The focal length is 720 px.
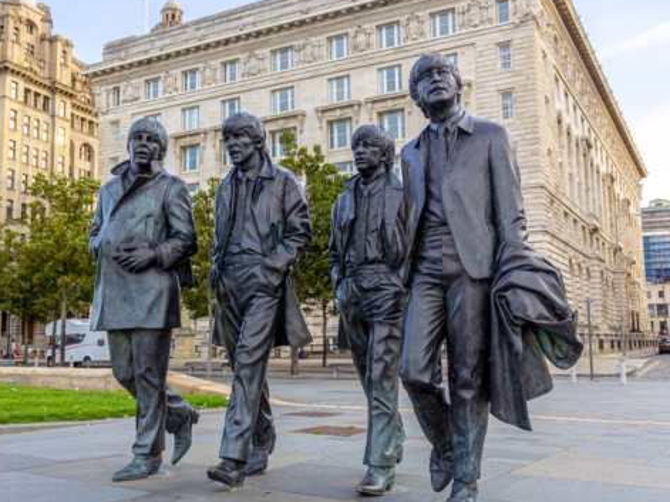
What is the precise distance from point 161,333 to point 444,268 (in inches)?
91.3

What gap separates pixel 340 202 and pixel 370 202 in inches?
10.3

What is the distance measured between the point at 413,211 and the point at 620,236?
75.7m

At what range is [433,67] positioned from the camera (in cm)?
450

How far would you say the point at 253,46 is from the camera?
2020 inches

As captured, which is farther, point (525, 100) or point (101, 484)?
point (525, 100)

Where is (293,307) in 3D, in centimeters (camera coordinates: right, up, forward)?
(-31, -42, 535)

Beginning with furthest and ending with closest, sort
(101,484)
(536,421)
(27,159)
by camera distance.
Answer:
1. (27,159)
2. (536,421)
3. (101,484)

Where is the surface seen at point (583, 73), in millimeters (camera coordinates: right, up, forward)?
(20148, 14402, 59211)

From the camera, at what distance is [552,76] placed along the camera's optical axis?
46372mm

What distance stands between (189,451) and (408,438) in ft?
8.34

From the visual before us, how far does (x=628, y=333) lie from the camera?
2645 inches

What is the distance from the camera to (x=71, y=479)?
16.7 ft

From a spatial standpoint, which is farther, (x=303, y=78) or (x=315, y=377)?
(x=303, y=78)

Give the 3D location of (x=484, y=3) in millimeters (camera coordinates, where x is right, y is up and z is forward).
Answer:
(8859, 14693, 43225)

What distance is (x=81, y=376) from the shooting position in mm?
14804

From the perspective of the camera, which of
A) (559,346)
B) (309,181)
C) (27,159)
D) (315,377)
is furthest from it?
(27,159)

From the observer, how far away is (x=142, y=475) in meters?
5.13

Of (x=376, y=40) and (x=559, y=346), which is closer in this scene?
(x=559, y=346)

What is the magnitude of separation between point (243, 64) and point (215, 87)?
2.73m

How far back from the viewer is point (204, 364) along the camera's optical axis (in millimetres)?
36269

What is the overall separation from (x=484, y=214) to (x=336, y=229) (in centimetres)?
148

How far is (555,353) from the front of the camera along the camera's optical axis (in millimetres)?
3954
